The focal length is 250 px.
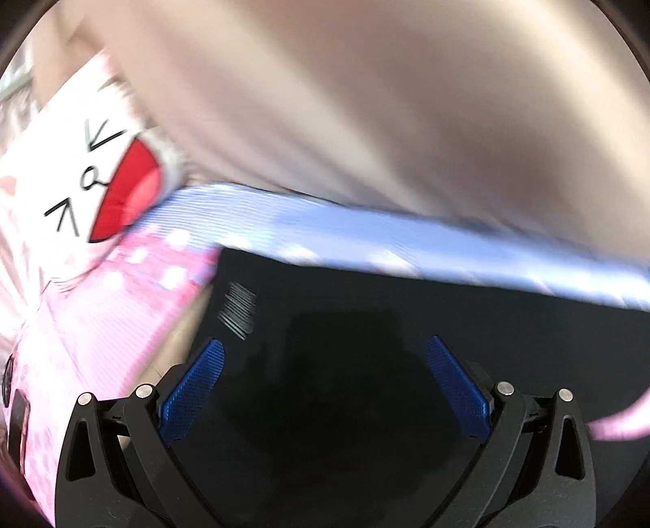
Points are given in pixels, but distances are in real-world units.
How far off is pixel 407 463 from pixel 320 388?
91 mm

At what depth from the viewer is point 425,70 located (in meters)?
0.131

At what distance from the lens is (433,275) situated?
9.87 inches

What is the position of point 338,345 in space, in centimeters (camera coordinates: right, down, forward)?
(1.2, 6.5, 19.8)

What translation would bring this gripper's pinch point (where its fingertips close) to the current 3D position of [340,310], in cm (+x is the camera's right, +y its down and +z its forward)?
(1.4, 0.5, 8.7)

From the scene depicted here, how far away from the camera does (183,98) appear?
241 millimetres

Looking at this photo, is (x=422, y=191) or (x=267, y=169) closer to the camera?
(x=422, y=191)

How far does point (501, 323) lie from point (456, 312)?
49 mm

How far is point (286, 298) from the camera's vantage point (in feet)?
0.759

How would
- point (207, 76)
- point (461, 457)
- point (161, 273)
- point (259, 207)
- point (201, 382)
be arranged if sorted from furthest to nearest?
point (259, 207) > point (161, 273) > point (207, 76) > point (461, 457) > point (201, 382)

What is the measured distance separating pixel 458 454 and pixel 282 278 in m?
0.224

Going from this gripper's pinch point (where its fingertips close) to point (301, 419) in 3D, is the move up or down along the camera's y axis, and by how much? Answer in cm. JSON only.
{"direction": "down", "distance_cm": 7.9}

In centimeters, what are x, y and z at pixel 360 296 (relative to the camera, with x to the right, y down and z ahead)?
(3.3, 2.9, 22.4)

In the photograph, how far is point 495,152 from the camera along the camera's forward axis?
0.540 feet

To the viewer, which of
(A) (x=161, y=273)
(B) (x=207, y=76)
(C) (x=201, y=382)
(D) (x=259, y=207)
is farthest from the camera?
(D) (x=259, y=207)

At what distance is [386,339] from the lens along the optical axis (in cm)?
19.6

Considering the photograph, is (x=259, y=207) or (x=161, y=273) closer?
(x=161, y=273)

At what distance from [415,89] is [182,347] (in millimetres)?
312

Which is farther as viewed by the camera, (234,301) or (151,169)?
(151,169)

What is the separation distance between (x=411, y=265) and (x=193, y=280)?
0.256 m

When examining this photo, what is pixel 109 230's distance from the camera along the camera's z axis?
301 mm

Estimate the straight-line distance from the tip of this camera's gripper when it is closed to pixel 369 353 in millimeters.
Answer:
79

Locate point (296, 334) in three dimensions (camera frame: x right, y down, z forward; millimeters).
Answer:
(-23, 59, 208)

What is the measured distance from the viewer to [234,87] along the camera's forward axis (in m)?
0.212

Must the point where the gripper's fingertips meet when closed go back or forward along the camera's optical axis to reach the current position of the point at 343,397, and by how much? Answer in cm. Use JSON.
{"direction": "forward", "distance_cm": 3.9}

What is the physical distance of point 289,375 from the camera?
0.604 feet

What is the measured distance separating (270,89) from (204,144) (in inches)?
6.78
